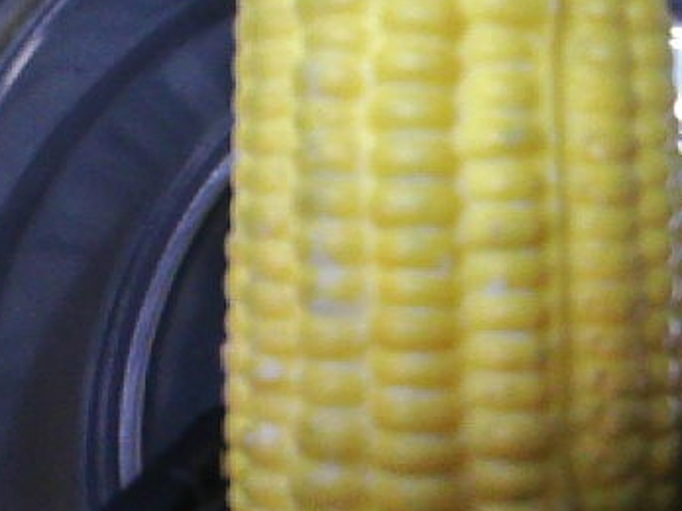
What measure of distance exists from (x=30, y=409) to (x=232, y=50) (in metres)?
0.081

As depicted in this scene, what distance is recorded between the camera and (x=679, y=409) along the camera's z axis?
0.088 meters

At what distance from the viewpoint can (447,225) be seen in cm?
7.8

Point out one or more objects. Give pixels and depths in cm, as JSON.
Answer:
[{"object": "cob", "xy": [454, 248], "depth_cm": 7.8}]

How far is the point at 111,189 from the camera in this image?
0.191 metres

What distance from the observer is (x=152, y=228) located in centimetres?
20.3

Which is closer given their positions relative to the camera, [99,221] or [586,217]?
[586,217]

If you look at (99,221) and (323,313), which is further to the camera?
(99,221)

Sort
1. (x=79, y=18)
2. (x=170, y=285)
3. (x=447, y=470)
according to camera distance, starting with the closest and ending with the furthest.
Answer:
(x=447, y=470), (x=79, y=18), (x=170, y=285)

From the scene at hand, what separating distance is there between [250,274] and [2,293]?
0.326 ft

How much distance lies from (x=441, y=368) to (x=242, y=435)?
2.0cm

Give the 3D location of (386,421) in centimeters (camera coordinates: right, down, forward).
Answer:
(0.4, 1.3, 7.8)

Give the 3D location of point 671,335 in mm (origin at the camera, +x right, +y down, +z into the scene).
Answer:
(30, 7, 86)

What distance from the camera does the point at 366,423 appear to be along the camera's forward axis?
7.9cm

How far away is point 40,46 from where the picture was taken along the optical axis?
16.9 cm

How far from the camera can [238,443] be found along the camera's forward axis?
0.285 feet

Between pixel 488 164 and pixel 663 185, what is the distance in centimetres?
1.9

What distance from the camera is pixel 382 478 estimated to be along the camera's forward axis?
78 mm
